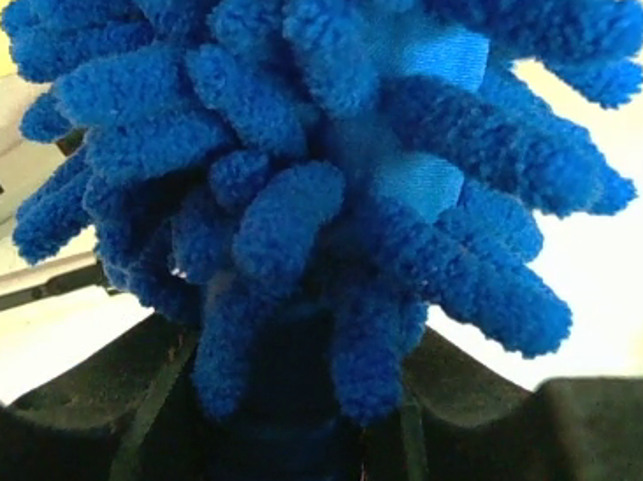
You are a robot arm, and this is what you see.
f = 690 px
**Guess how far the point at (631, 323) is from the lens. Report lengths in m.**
0.505 metres.

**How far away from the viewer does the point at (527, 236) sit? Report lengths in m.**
0.094 metres.

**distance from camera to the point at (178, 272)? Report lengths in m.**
0.098 metres.

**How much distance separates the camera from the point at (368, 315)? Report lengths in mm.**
84 millimetres.

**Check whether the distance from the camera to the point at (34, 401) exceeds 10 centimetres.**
No.

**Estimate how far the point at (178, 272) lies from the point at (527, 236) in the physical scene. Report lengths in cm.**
4.8 centimetres.

